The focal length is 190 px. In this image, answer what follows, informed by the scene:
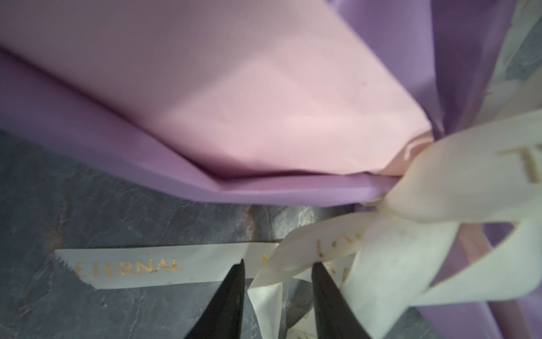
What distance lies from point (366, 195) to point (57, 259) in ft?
0.57

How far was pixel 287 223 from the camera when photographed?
0.431 feet

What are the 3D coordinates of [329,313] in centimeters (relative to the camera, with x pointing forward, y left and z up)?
(6.6, -1.9, -4.7)

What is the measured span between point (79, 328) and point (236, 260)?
10.7 cm

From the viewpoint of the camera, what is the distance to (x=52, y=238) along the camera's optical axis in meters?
0.11

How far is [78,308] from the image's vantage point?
120mm

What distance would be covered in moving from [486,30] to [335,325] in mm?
107

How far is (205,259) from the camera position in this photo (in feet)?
0.42

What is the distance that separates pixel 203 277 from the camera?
129 millimetres

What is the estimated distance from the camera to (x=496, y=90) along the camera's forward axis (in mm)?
69

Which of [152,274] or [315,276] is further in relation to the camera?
[152,274]

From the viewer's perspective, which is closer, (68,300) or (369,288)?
(369,288)

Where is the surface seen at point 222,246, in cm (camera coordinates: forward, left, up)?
(12.7, 3.4, -5.0)

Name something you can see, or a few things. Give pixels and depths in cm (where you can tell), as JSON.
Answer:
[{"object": "cream ribbon", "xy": [411, 234]}, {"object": "grey tabletop", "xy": [117, 205], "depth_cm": 11.4}]

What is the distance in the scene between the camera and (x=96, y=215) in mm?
113

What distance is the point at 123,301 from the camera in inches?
4.87

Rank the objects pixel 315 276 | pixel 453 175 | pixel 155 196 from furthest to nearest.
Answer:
1. pixel 155 196
2. pixel 315 276
3. pixel 453 175
